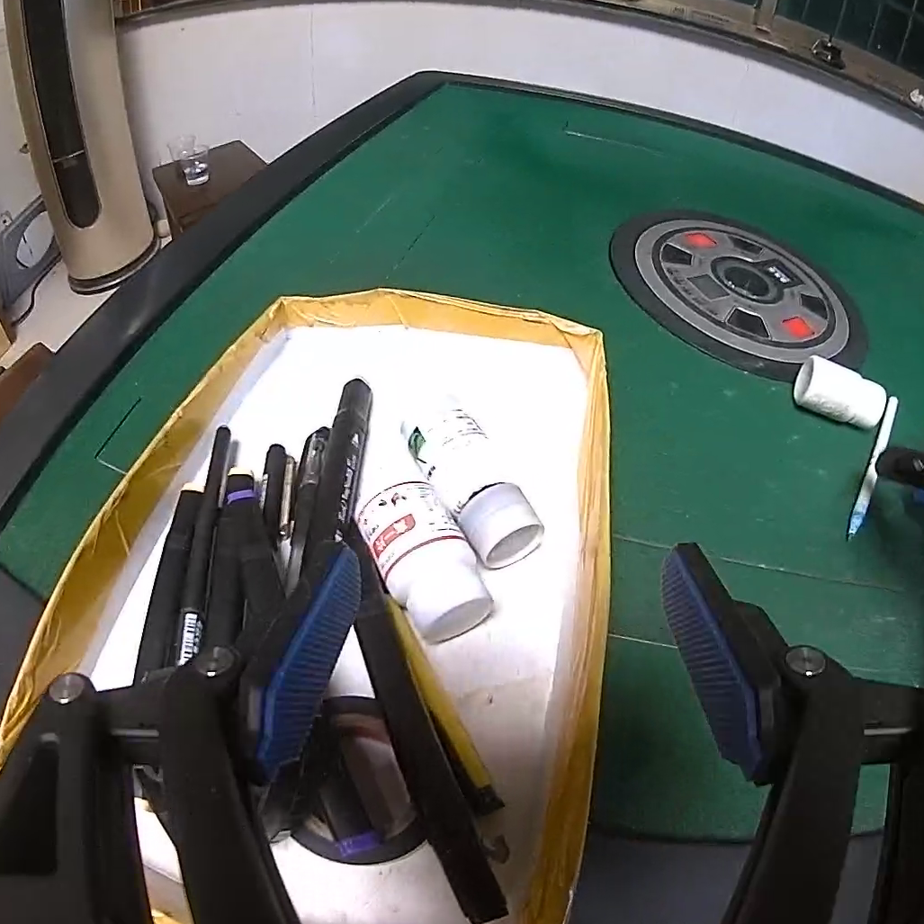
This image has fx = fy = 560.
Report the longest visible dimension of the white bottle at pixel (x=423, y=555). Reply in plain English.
That's around 60 millimetres.
